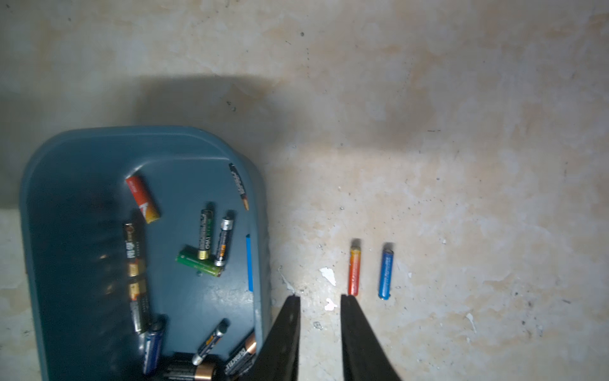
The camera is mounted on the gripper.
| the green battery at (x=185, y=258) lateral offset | 0.118m left |
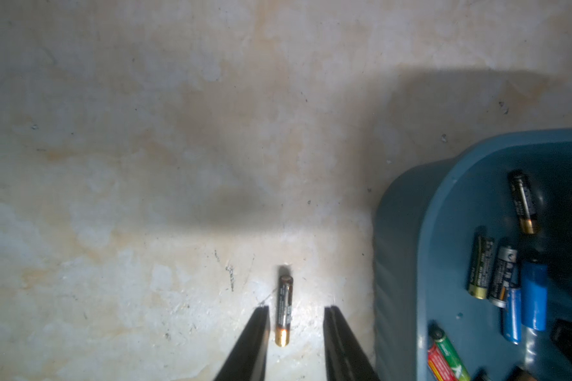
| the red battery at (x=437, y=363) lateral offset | 0.094m right |
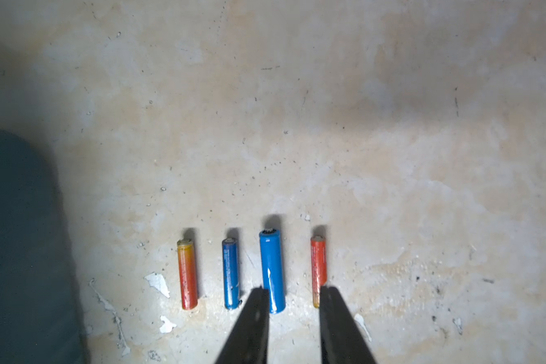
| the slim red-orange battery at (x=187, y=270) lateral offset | 0.063m left |
